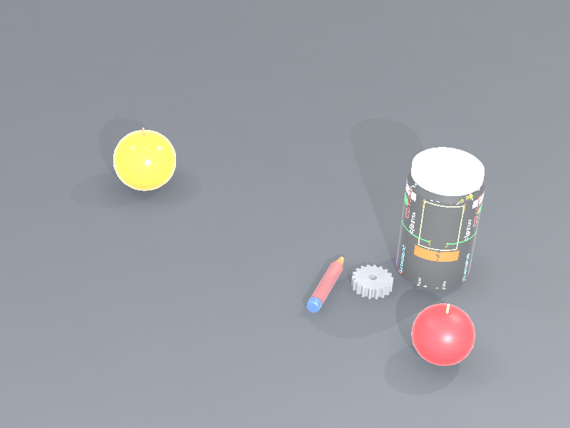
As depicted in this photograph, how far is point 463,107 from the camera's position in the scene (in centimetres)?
140.0

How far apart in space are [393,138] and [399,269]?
302mm

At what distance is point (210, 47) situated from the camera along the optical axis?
1530 millimetres

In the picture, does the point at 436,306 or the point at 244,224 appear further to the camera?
the point at 244,224

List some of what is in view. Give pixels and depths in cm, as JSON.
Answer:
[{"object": "gear", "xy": [372, 282], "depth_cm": 104.6}]

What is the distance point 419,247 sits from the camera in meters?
1.03

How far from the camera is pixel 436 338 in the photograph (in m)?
0.93

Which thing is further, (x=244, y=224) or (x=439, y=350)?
(x=244, y=224)

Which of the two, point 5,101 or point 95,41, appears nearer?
point 5,101

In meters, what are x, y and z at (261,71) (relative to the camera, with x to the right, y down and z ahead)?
(-0.036, -0.215, 1.469)

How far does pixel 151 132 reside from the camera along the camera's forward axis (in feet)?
3.86

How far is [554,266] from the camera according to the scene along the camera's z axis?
110.1 cm

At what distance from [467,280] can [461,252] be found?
59 millimetres

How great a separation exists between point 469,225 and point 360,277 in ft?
0.43

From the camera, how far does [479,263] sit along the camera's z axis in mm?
1100

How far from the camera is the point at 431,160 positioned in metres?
1.01

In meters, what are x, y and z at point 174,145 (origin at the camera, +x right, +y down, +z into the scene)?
(-0.145, -0.091, 1.285)

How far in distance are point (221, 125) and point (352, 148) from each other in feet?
0.60
